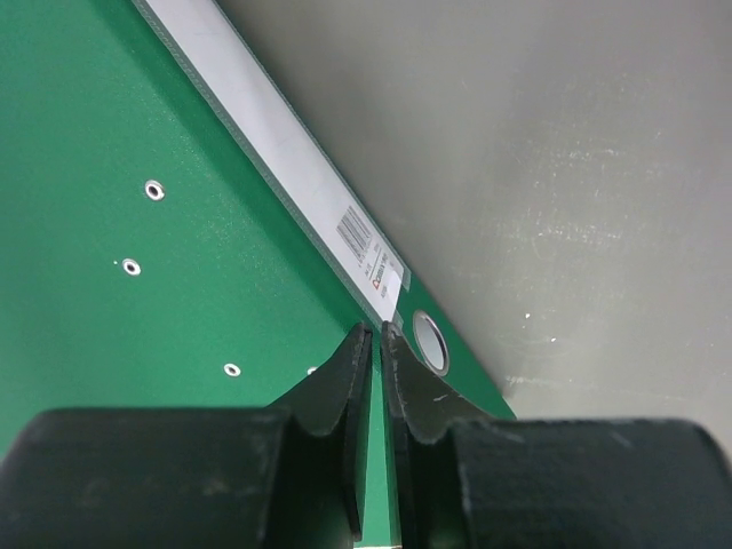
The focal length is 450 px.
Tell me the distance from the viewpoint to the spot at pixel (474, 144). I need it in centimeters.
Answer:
19.5 centimeters
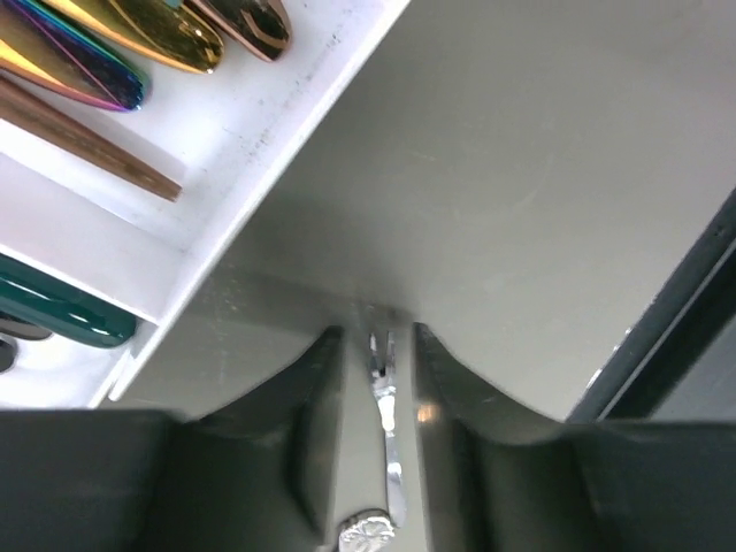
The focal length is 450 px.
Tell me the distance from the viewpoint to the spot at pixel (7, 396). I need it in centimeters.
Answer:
13.8 centimeters
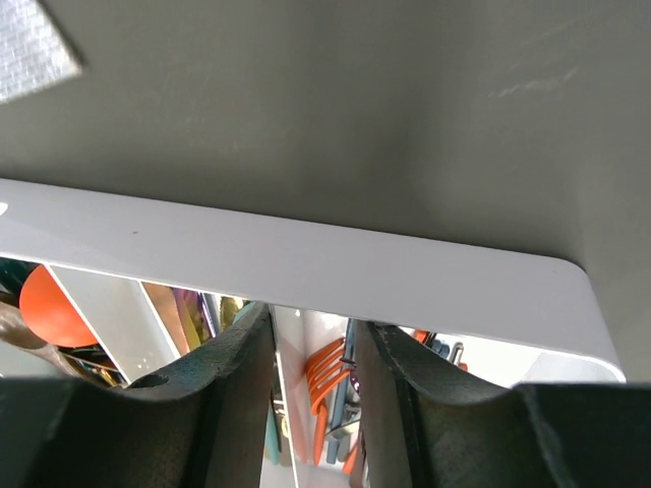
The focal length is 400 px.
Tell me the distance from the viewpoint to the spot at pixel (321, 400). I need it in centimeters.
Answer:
19.2 centimeters
